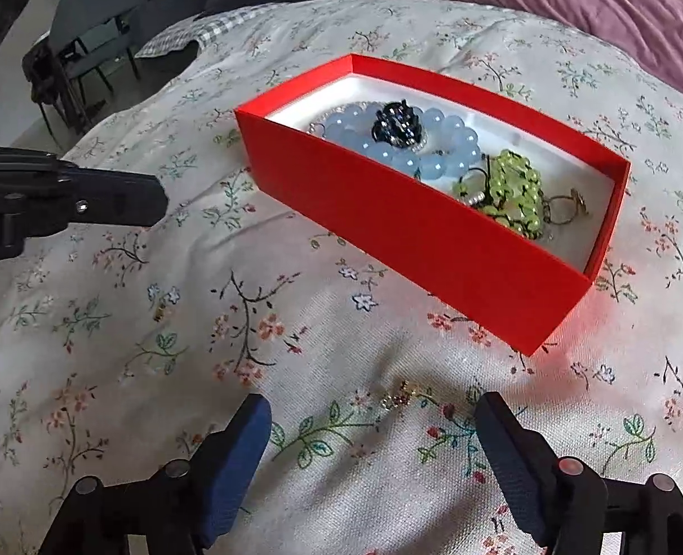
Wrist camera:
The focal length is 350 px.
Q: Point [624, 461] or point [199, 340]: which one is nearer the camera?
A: Point [624, 461].
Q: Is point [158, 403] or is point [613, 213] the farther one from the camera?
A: Point [158, 403].
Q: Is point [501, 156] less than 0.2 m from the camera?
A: Yes.
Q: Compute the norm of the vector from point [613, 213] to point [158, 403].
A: About 0.20 m.
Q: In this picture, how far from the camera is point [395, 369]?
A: About 0.13 m.
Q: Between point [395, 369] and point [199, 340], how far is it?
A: About 0.09 m.
